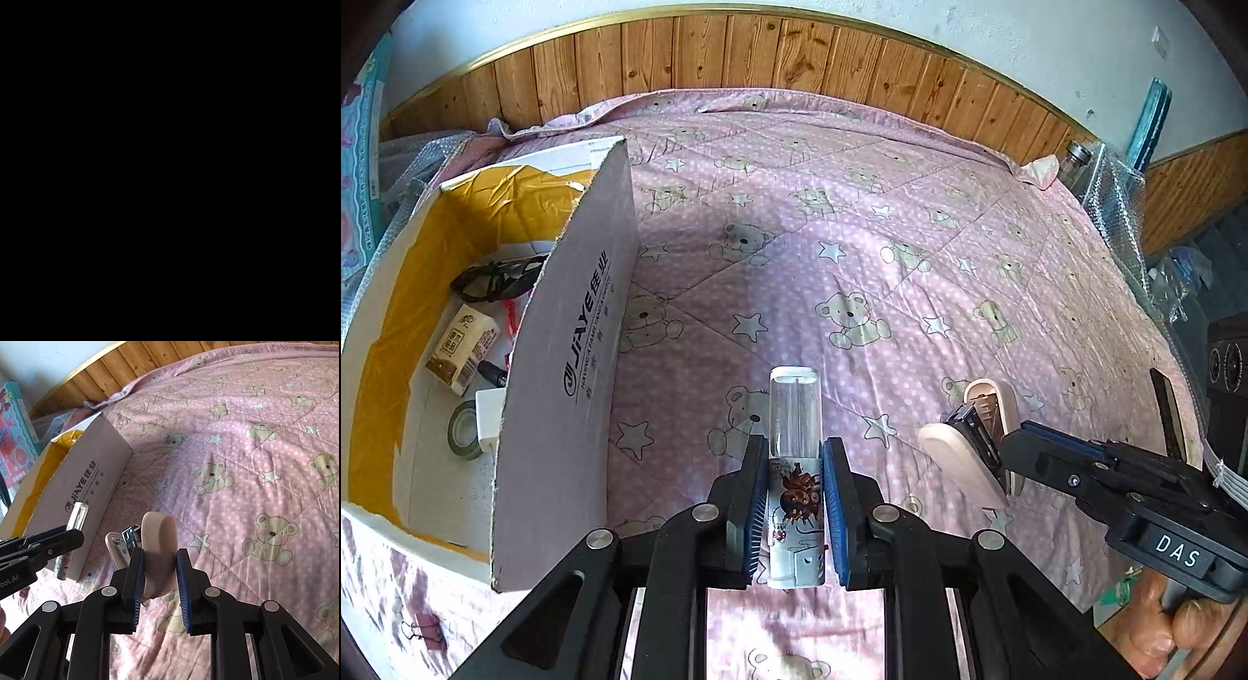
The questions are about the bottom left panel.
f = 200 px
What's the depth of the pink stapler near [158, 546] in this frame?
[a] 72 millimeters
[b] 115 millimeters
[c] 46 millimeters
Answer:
[b] 115 millimeters
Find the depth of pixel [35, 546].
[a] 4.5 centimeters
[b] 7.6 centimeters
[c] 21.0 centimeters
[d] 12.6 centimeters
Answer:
[d] 12.6 centimeters
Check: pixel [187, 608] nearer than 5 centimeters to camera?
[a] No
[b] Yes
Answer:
[a] No
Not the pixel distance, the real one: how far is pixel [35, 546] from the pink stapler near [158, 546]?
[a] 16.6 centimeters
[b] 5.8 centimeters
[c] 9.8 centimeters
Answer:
[c] 9.8 centimeters
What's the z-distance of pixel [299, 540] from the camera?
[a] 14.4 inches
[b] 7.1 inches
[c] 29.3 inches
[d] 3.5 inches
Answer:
[b] 7.1 inches
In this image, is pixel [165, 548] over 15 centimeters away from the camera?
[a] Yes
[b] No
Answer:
[b] No
